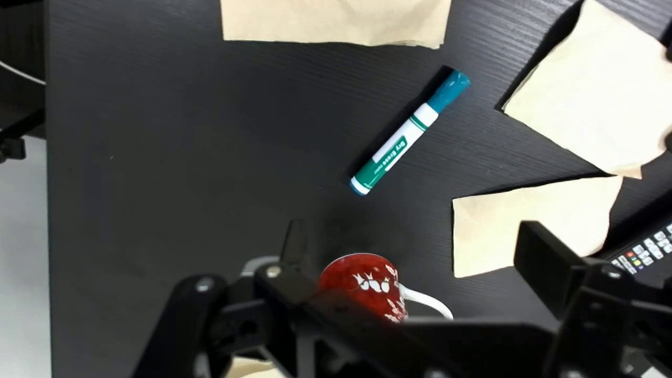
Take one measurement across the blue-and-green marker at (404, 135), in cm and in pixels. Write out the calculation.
Physical size ≈ 13.2 cm
Opposite edges: (354, 190), (463, 74)
Apparent size = √((463 - 354)² + (190 - 74)²) = 159 px
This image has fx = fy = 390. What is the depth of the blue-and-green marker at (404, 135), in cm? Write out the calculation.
Depth = focal length · physical size / apparent size = 390 · 13.2 / 159 = 32.4 cm
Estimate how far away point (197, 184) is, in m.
0.35
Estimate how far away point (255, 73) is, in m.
0.31
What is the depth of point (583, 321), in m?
0.09
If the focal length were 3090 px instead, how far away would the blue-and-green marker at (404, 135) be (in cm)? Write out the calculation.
Depth = focal length · physical size / apparent size = 3090 · 13.2 / 159 = 256.5 cm
